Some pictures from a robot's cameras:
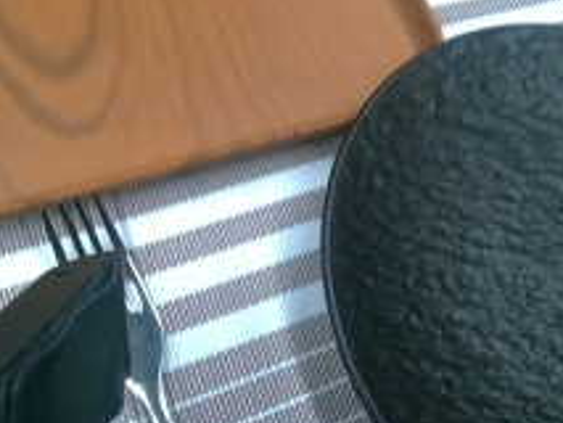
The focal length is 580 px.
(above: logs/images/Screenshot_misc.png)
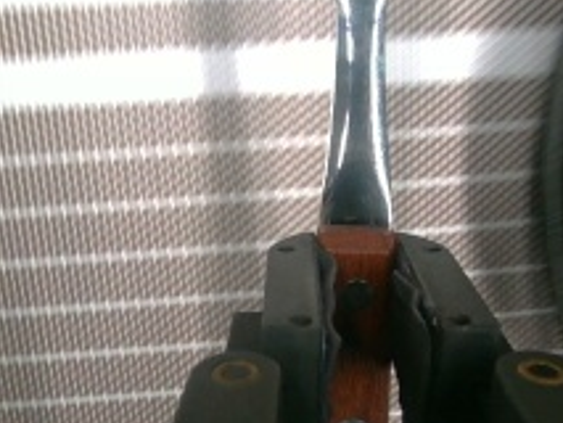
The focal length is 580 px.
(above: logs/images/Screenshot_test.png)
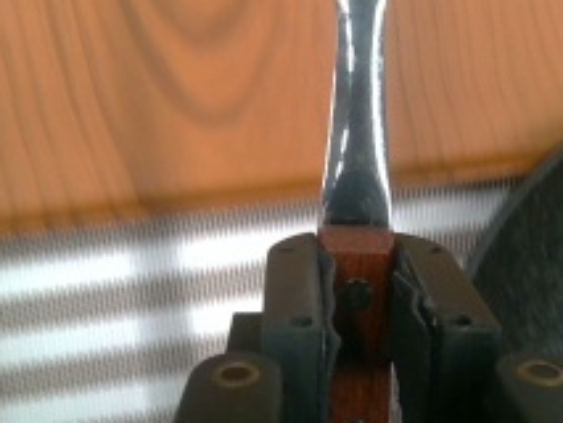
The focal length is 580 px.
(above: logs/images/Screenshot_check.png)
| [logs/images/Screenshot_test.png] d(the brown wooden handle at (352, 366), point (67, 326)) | 9.2cm. |
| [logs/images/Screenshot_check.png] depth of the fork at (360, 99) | 9.7cm. |
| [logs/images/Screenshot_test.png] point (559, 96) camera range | 12.4cm. |
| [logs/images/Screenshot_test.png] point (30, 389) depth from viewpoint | 15.8cm. |
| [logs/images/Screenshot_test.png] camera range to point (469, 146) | 14.9cm. |
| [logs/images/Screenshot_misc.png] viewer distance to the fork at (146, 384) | 18.9cm. |
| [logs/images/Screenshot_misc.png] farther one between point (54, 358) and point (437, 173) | Point (437, 173). |
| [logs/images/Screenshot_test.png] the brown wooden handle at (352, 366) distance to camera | 9.4cm. |
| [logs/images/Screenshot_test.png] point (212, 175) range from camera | 14.9cm. |
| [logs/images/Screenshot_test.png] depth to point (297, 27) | 14.3cm. |
